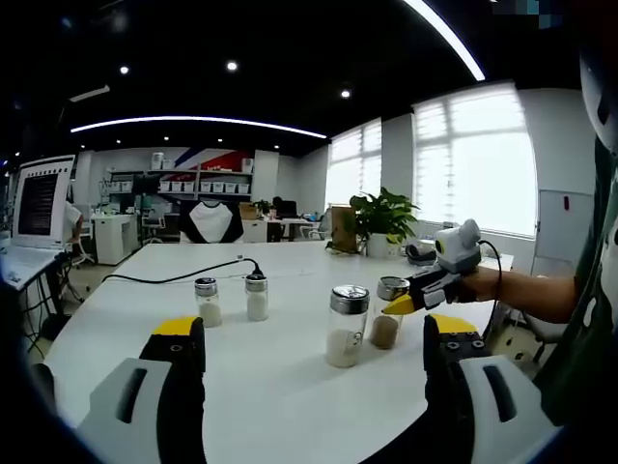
Please report the distance between the lens and point <319, 221>.
=> ~352.0 cm
Point <184, 291> further away than point <321, 228>?
=> no
Which is the more faraway one, point <164, 278> or point <388, 260>?
=> point <388, 260>
Looking at this photo, what's the depth of point <410, 113>?
=> ~240.1 cm
How much distance separates the camera from point <268, 283>?
=> ~57.9 cm
